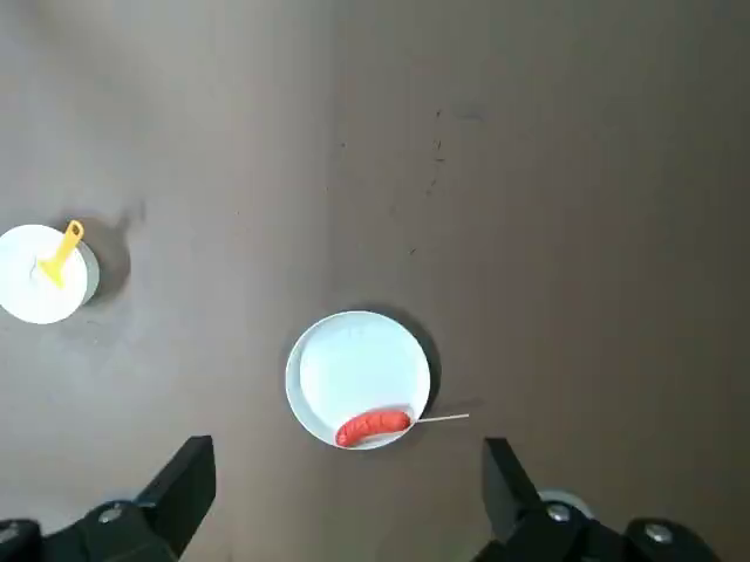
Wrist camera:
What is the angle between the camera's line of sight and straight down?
7 deg
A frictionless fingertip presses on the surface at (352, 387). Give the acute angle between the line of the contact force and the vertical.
0 deg
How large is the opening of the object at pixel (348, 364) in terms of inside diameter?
0.17 m
